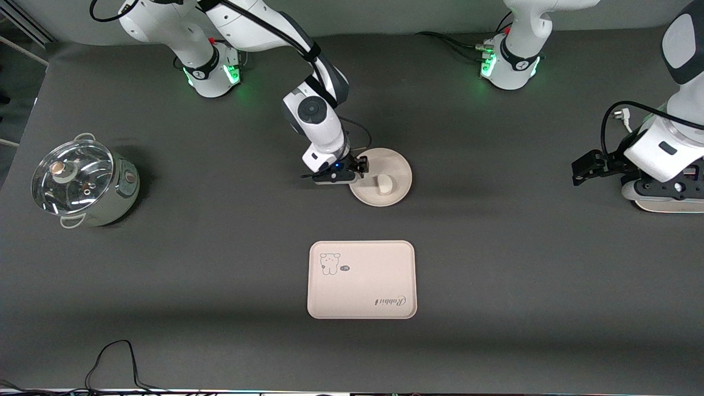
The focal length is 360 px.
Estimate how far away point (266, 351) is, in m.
0.97
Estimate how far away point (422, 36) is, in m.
1.32
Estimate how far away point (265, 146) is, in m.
1.19
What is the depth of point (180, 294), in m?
1.03
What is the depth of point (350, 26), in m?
1.31
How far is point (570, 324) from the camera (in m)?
0.96
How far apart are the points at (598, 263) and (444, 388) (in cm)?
55.5
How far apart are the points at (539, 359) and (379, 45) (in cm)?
111.5
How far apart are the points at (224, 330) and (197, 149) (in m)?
0.59
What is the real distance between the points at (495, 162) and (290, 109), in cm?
67.0
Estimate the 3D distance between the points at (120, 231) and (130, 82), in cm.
57.4
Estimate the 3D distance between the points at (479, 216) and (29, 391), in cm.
134.6
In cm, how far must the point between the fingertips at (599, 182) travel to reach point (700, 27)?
31.3
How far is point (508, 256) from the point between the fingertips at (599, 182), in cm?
40.4
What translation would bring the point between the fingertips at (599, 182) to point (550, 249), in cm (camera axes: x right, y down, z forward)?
10.3, 17.8, 35.2
